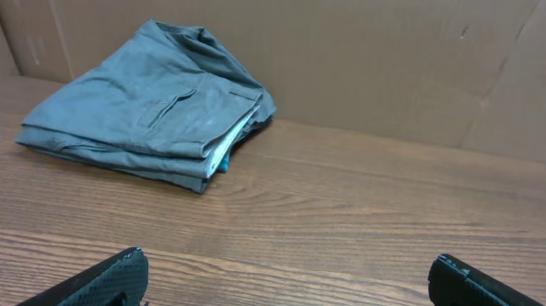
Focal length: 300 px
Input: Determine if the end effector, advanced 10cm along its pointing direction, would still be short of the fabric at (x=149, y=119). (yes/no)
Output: Yes.
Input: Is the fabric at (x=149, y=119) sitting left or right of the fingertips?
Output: It's left for the fabric at (x=149, y=119).
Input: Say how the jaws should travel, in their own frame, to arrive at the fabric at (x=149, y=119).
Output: Move 19.0cm left, 5.4cm down and 31.1cm forward.
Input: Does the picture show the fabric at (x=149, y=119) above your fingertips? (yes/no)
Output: Yes.
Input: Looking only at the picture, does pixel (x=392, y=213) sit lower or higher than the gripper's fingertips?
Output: In the picture, pixel (x=392, y=213) appears higher than the gripper's fingertips.
